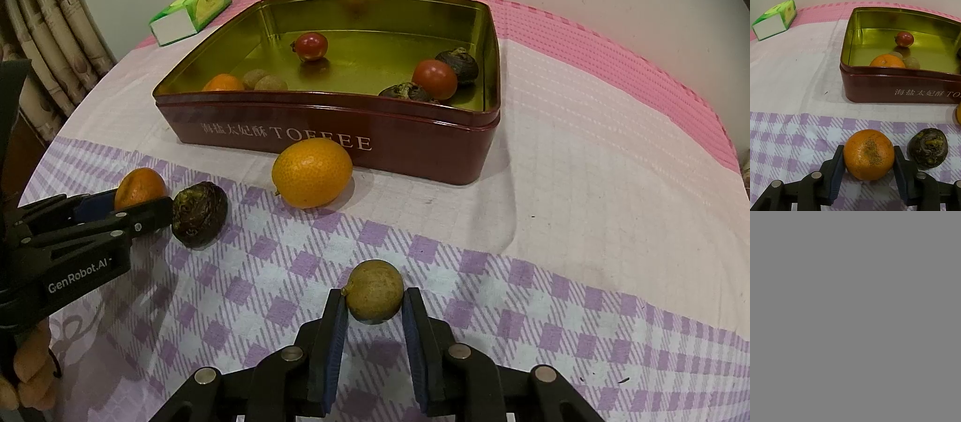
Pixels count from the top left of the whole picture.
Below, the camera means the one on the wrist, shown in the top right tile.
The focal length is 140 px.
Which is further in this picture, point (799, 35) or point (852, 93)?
point (799, 35)

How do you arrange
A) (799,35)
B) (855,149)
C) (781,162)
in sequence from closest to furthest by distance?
1. (855,149)
2. (781,162)
3. (799,35)

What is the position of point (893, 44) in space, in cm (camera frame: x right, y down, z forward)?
(6.3, -10.7, 21.5)

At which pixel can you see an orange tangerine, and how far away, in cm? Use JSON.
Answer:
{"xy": [869, 154], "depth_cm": 9.3}

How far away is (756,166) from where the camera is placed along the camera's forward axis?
120 mm

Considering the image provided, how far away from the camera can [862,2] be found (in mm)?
344

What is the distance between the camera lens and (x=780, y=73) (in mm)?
196

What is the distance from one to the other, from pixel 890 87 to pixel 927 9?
40.0 centimetres

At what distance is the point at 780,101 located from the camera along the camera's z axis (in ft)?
0.542

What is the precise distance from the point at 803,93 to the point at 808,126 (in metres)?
0.049

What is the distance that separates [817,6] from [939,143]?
1.627 feet

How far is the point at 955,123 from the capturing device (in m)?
0.129

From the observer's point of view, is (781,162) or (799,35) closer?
(781,162)

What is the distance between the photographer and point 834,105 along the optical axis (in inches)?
6.09

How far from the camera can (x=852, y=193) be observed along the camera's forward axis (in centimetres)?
10.5

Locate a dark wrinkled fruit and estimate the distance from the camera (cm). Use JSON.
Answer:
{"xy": [928, 151], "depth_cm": 10.0}

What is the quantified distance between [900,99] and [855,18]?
17.7 centimetres

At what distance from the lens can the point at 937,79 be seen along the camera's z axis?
0.112 meters

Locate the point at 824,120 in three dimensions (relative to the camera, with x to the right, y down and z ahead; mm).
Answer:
(-33, 16, 144)
